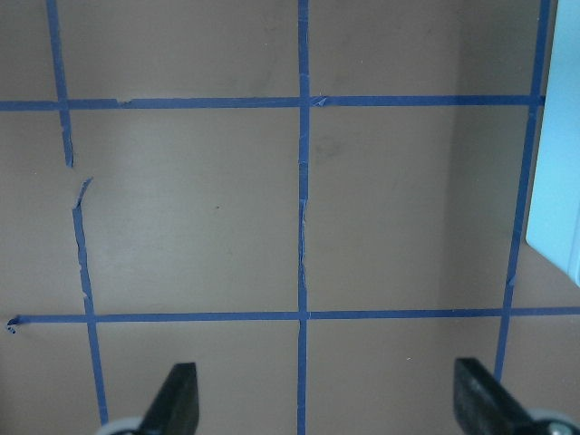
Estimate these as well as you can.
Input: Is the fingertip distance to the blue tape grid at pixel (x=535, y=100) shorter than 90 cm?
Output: Yes.
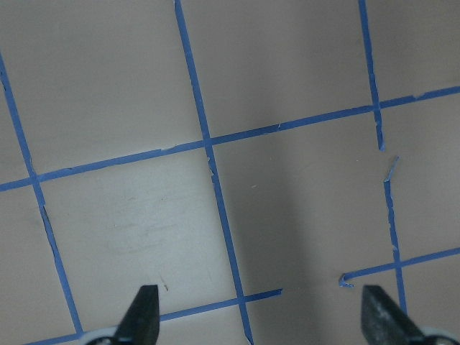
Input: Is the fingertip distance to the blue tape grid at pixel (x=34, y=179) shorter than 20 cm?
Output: No.
